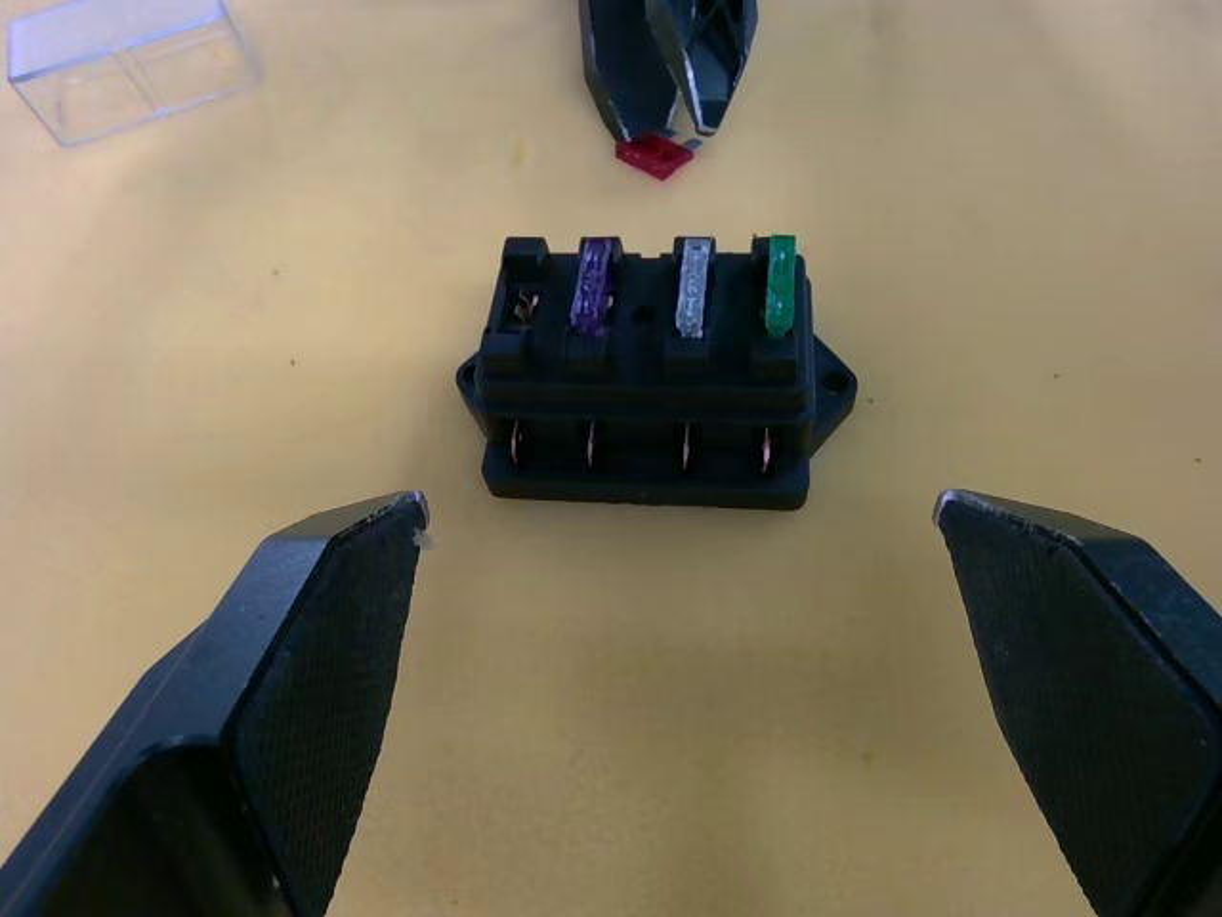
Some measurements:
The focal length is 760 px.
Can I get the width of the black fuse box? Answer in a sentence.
My estimate is 46 millimeters.
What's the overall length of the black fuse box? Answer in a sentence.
It measures roughly 81 millimeters.
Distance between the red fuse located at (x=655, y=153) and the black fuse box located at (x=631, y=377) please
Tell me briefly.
Straight line: 93 millimeters.
